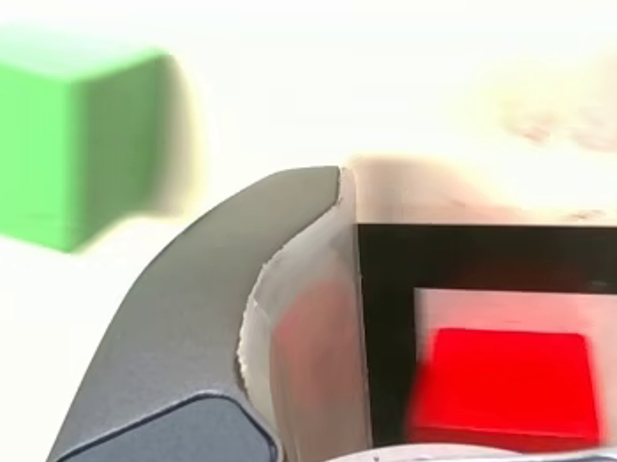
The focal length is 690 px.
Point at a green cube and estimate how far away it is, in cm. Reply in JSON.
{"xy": [41, 119], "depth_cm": 13.8}
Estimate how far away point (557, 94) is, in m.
0.154
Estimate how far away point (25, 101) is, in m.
0.137
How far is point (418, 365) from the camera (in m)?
0.190
